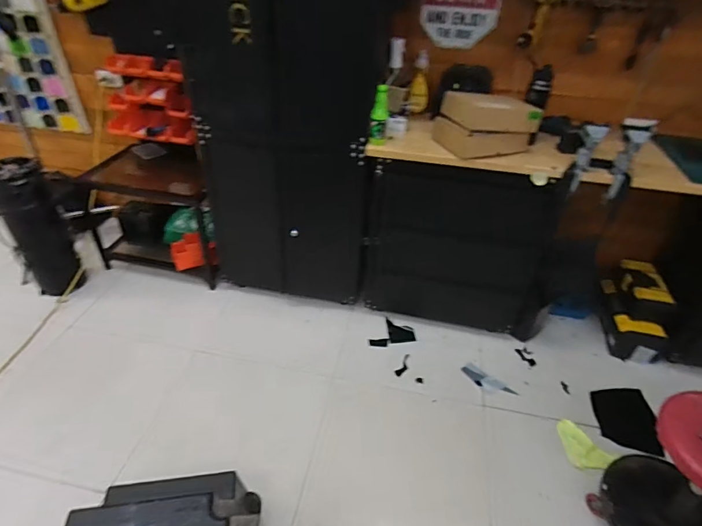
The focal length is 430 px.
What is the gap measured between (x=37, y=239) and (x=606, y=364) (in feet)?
8.424

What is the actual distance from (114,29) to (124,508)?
6.557 ft

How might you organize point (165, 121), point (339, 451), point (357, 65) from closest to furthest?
point (357, 65) → point (339, 451) → point (165, 121)

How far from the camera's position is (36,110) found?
2.310 m

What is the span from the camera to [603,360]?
1.830 metres

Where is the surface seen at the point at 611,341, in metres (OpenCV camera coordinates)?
(1.141, 0.346, 1.868)

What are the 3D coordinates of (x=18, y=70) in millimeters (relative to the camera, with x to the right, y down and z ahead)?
(-1702, -986, 2181)

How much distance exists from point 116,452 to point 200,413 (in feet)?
1.414

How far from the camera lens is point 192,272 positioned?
2.192 metres

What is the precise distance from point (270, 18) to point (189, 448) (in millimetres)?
1483

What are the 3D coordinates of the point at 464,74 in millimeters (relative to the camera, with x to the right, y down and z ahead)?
(445, -737, 1671)

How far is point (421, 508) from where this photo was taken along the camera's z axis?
4.531ft

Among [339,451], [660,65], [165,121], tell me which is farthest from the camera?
[165,121]

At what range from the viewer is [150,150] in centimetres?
224.2

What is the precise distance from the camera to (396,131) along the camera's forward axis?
1594mm

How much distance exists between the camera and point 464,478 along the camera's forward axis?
4.671 ft

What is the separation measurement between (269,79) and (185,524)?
132.9cm

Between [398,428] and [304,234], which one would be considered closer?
[398,428]

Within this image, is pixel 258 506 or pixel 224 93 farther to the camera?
pixel 224 93

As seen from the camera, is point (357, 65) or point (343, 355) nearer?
point (357, 65)

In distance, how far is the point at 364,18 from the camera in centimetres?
123.9

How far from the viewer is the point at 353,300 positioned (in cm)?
200.8

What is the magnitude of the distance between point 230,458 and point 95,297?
1.119m
